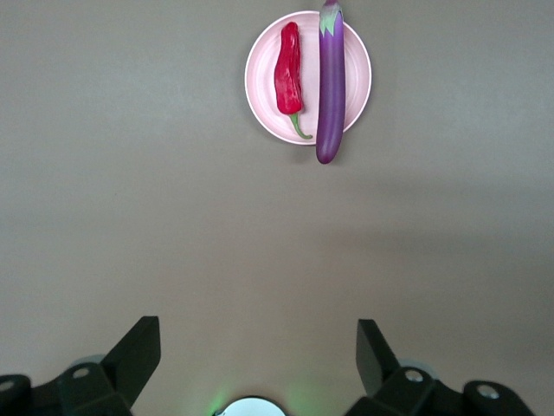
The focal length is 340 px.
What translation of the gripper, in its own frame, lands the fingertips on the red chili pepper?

2.2 centimetres to the right, 24.7 centimetres up, 36.6 centimetres forward

